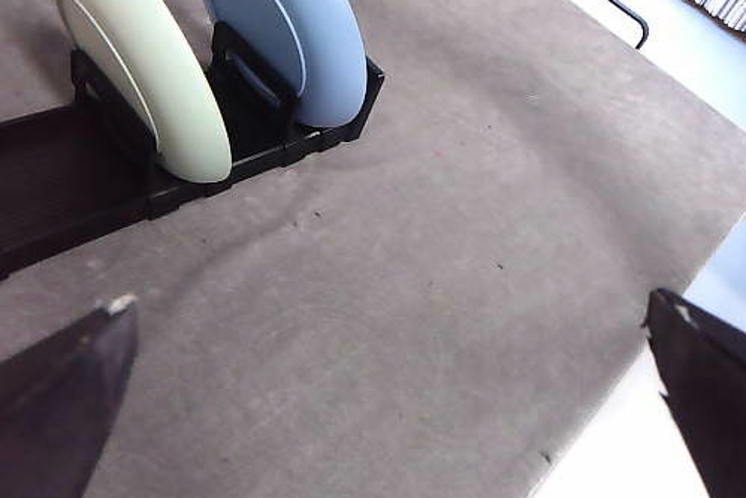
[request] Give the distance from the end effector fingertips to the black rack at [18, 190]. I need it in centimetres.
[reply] Roughly 44 cm
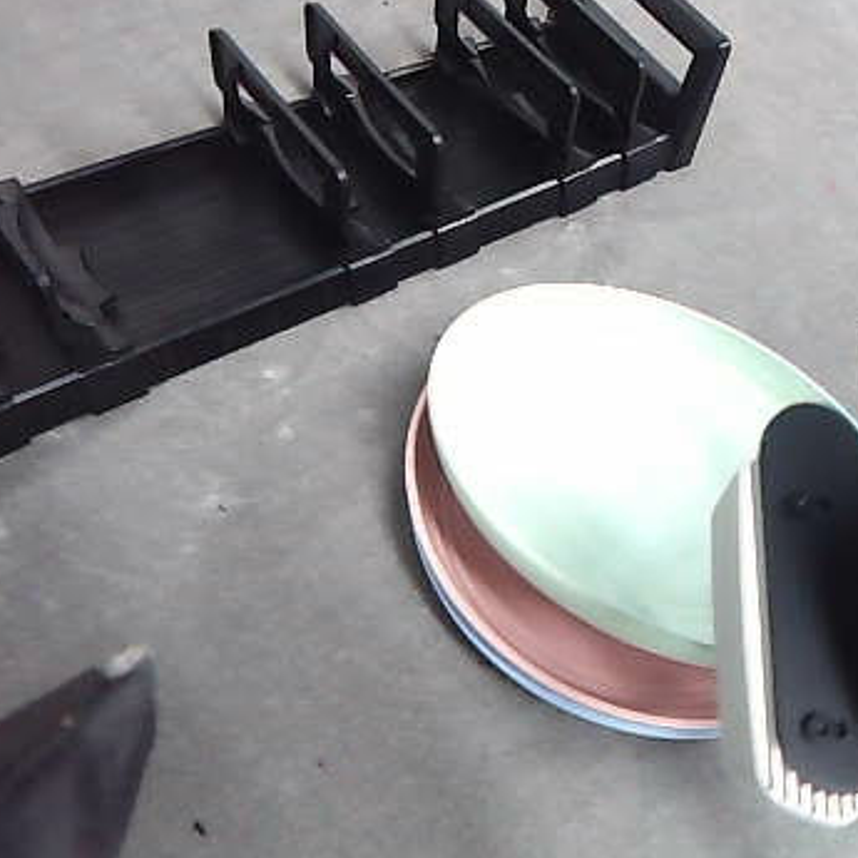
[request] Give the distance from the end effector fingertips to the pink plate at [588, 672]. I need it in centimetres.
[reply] Roughly 30 cm
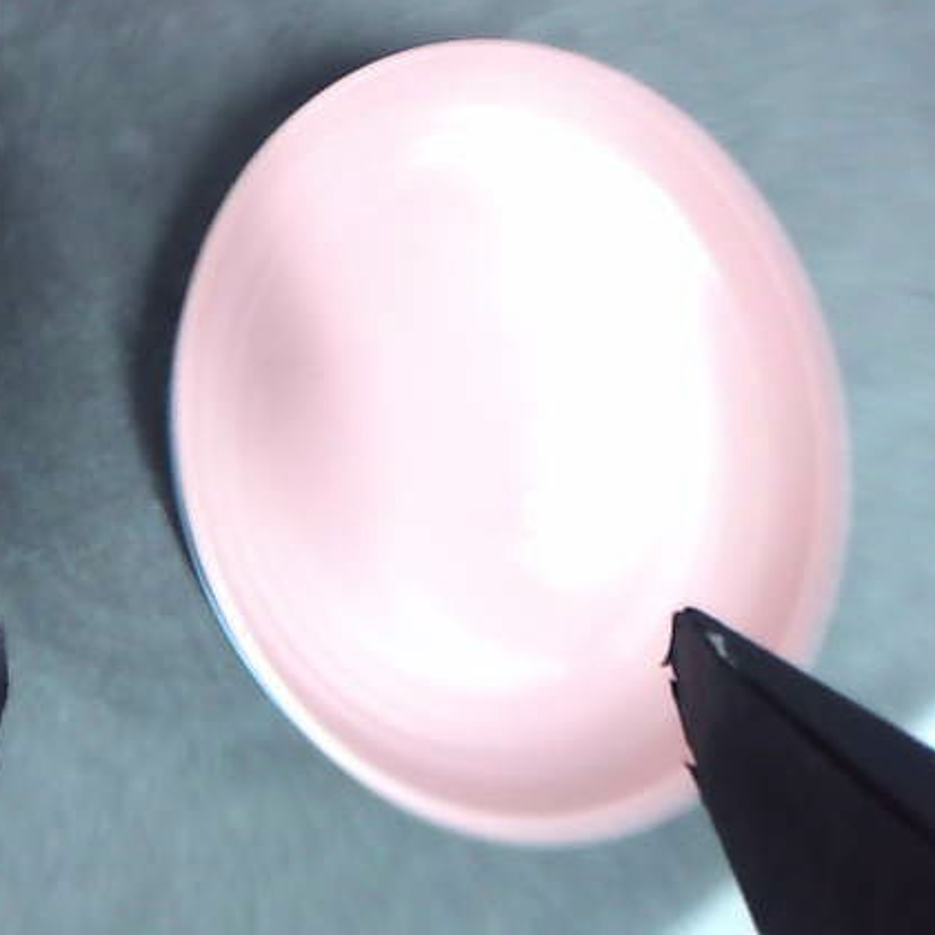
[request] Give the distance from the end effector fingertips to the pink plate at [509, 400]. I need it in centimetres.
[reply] Roughly 17 cm
